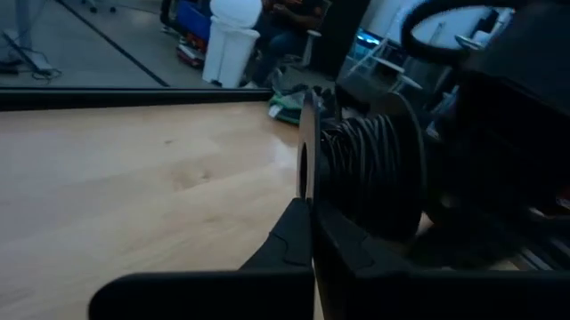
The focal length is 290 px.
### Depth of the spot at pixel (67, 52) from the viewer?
~231.3 cm

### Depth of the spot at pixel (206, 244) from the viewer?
~23.1 cm

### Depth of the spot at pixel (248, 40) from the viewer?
~256.2 cm

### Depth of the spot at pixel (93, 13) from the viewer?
~343.2 cm

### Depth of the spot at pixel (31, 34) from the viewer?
~233.7 cm

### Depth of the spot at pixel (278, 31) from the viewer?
~281.3 cm

